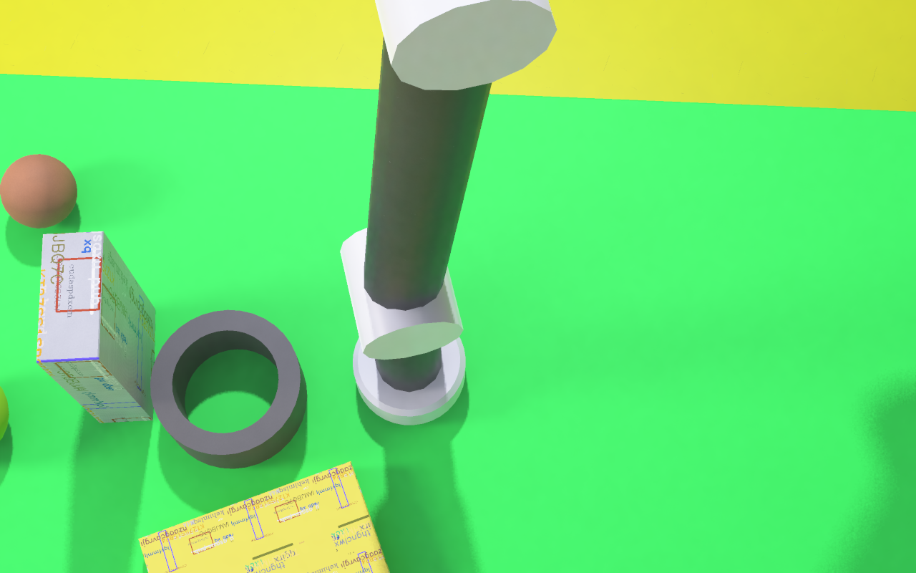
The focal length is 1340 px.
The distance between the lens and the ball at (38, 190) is 100.3 centimeters.
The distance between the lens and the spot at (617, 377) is 101.2 centimeters.
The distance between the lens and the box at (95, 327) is 85.3 centimeters.
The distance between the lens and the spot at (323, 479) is 96.0 centimeters.
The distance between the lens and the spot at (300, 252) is 104.4 centimeters.
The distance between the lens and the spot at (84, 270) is 86.6 centimeters.
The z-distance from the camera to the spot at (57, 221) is 102.6 centimeters.
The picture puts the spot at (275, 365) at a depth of 100.7 centimeters.
